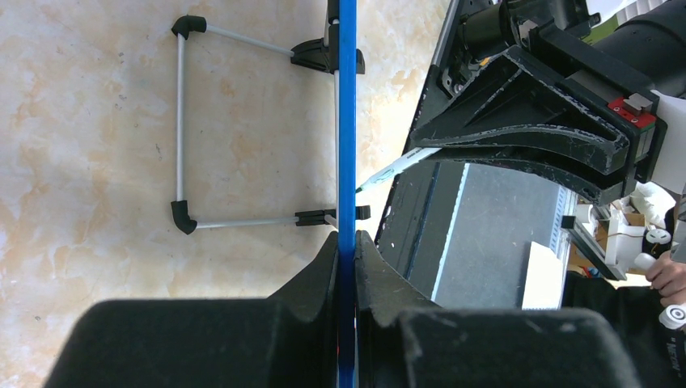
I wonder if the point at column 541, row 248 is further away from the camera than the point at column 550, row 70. Yep.
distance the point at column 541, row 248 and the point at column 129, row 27 Approximately 712 millimetres.
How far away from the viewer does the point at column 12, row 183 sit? Approximately 196 millimetres.
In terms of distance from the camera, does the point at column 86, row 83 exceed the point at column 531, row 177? Nope.
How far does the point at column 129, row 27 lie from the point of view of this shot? Approximately 233 millimetres.
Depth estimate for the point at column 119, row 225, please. Approximately 230 millimetres.
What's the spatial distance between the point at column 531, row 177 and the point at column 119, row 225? Approximately 648 millimetres.
